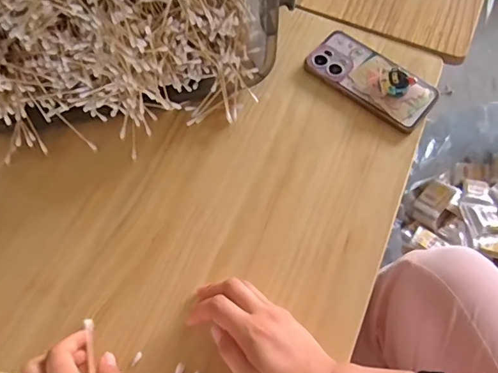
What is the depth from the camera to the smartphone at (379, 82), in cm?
57.2
